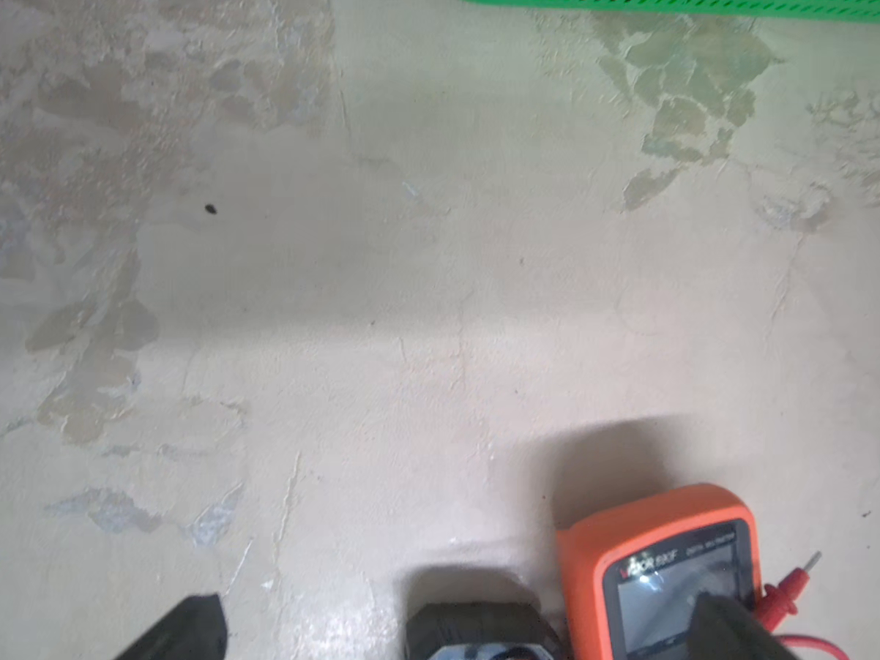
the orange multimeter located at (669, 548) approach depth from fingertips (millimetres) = 73
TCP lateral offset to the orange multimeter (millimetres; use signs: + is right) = 79
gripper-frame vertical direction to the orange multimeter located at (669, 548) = down
